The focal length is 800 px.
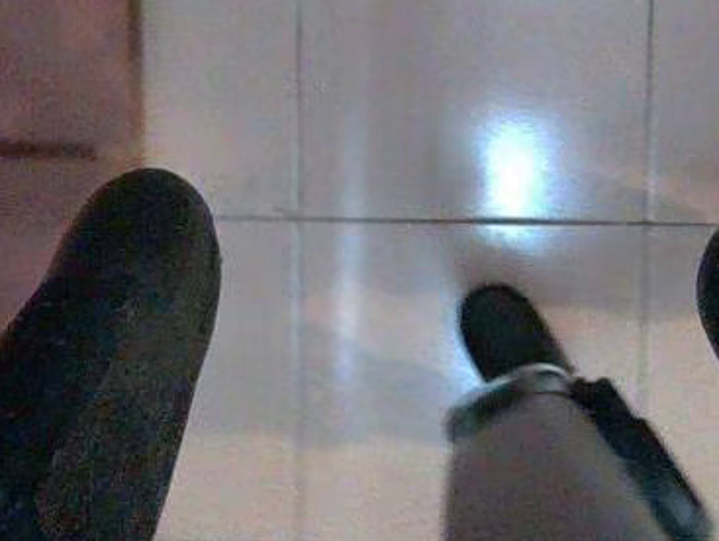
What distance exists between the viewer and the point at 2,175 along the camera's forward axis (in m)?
0.48

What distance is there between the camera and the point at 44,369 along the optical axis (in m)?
0.07

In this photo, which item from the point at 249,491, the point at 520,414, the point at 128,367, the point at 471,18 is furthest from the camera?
the point at 249,491

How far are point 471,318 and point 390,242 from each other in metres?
0.10

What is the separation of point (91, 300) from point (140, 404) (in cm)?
1.1

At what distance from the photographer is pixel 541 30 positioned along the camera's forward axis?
0.62 meters

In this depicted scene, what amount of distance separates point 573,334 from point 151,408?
625mm

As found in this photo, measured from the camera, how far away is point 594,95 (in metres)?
0.63

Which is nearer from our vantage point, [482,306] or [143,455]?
[143,455]

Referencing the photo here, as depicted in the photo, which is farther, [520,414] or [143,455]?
[520,414]

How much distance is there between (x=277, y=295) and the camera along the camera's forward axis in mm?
701

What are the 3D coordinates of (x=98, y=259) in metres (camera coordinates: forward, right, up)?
(0.082, -0.027, 0.001)

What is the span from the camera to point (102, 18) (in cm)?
58.0

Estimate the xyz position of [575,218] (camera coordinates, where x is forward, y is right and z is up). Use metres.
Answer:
(0.655, 0.182, 0.044)

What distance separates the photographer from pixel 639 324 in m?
0.66

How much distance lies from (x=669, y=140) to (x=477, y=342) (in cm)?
23.3

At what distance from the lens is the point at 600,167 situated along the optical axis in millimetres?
645

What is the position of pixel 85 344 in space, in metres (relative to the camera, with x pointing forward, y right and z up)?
(0.071, -0.024, -0.006)

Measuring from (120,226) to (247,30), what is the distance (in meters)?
0.61

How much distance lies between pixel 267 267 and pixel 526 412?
436 mm

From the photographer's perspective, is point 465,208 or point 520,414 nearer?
point 520,414

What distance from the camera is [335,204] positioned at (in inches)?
26.84

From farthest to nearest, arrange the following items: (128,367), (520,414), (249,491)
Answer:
(249,491)
(520,414)
(128,367)
